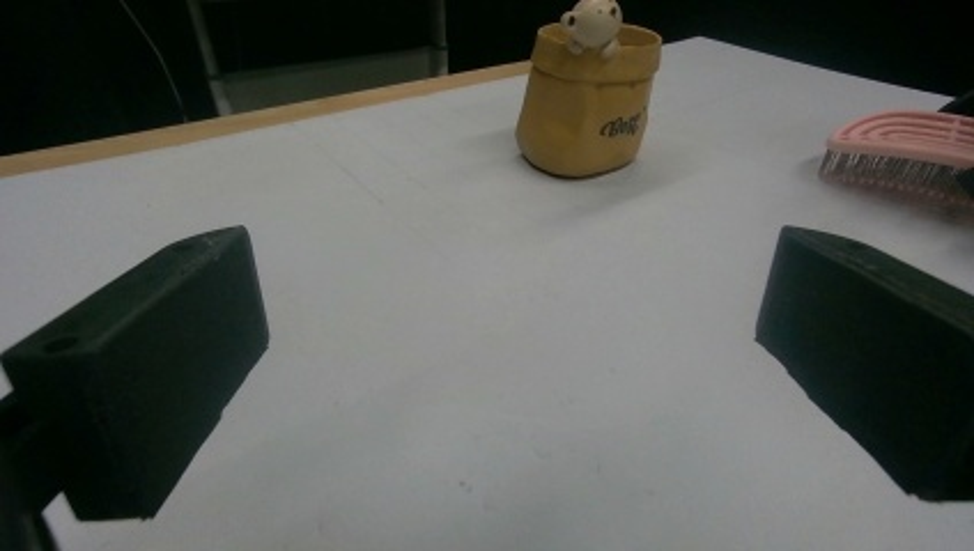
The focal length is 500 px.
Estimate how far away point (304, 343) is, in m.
0.198
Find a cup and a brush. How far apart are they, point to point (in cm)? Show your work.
Cup: at (586, 104), depth ≈ 28.6 cm
Brush: at (901, 154), depth ≈ 28.9 cm
Gap across the image ≈ 18.7 cm
Depth gap = 28.9 − 28.6 = 0.3 cm
Total distance = √(gap across the image² + depth gap²) = √(18.7² + 0.3²) = 18.7 cm
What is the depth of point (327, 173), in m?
0.316
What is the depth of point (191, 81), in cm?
142.9
